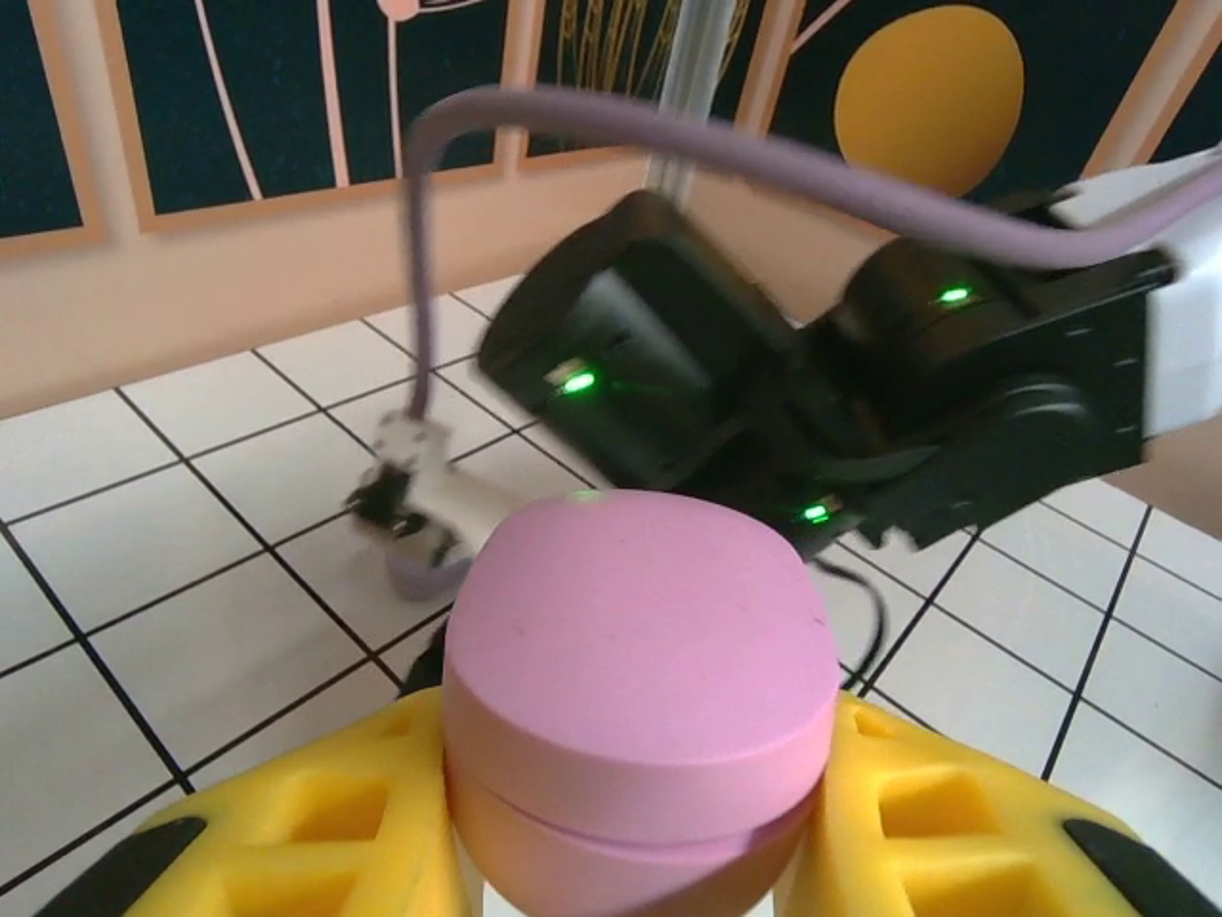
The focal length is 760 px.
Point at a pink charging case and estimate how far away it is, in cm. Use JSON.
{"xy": [638, 688], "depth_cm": 6.4}
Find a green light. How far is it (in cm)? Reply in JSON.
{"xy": [583, 381], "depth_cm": 19.3}
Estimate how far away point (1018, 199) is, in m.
0.23
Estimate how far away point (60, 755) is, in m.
0.33
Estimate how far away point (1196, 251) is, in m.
0.18
